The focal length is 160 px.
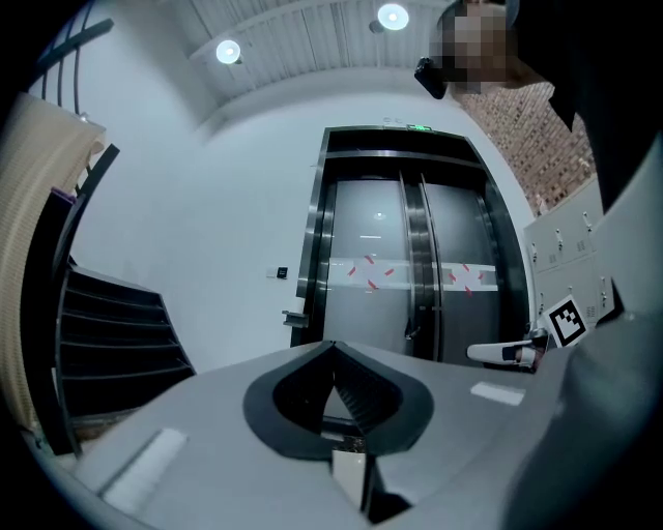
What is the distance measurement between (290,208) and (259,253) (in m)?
0.493

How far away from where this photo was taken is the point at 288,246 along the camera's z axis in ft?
4.130

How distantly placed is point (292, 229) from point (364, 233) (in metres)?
0.632

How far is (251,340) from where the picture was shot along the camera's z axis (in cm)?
109.3

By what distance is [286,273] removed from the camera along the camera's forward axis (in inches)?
46.97

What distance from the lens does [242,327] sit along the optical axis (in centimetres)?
113.3

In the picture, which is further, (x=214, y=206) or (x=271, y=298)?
(x=214, y=206)

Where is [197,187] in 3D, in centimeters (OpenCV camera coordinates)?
(-209.5, -119.5, 184.7)

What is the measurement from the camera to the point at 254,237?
1348 mm

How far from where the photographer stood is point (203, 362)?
1.090 m

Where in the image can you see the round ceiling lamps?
[228,51]

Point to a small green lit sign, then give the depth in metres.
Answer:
[421, 128], 1.400 metres

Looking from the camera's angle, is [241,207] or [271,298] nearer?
[271,298]

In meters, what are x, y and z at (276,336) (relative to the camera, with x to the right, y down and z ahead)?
(-0.417, 0.547, 1.074)

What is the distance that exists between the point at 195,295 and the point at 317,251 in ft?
4.485

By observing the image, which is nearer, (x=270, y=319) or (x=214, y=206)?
(x=270, y=319)

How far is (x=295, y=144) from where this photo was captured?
1.684 meters

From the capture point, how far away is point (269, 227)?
4.422 ft

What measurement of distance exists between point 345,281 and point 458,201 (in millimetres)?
1447

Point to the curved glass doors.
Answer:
[377, 269]
